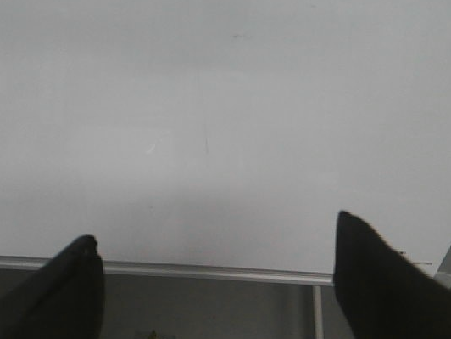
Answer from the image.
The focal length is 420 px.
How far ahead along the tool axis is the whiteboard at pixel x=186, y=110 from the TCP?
Around 21.5 centimetres to go.
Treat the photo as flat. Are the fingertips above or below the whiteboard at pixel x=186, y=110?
In the photo, the fingertips are below the whiteboard at pixel x=186, y=110.
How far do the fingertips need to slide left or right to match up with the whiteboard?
I'd say 2.5 centimetres left.
